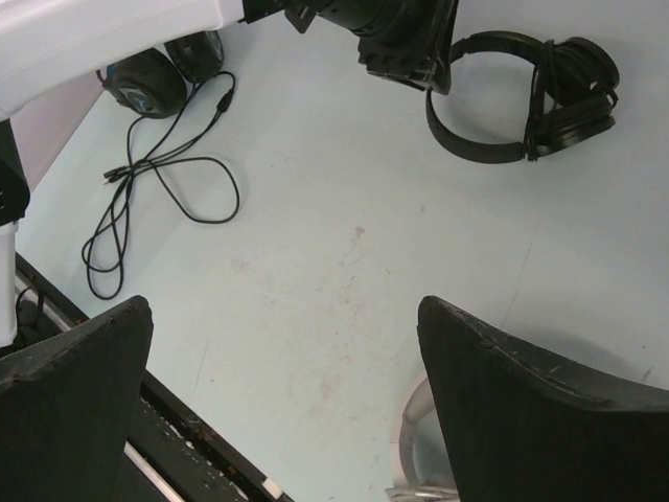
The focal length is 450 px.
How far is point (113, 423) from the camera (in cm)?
11.6
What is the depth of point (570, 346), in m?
0.397
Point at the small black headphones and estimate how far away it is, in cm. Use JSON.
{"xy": [143, 83], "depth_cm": 56.8}
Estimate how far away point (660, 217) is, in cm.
40.3
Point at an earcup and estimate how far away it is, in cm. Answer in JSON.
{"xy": [197, 52], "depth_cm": 57.7}
